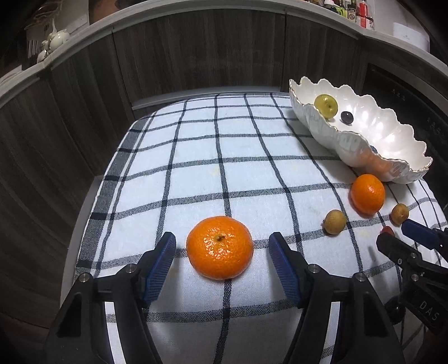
is the orange mandarin farther from the camera than the checked cloth at pixel (x=196, y=168) or closer? one word please
closer

in the photo, does the orange mandarin have to go down or up to get to the checked cloth at pixel (x=196, y=168)?
up

Would the gripper, opening to 0.03 metres, be too small for the orange mandarin?
yes

